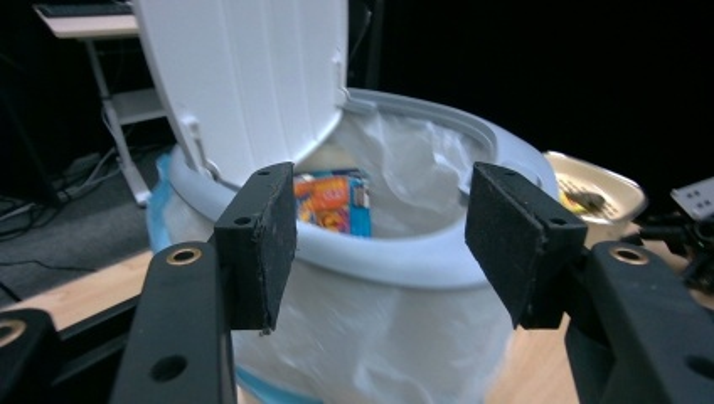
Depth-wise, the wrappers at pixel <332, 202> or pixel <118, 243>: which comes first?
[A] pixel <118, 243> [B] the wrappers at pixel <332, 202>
[B]
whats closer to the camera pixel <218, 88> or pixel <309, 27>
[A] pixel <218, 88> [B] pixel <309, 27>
[A]
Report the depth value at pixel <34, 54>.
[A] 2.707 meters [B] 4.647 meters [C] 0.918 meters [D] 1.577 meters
[D]
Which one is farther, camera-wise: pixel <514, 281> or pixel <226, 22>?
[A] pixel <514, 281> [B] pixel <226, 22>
[B]
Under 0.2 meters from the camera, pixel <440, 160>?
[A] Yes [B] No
[B]
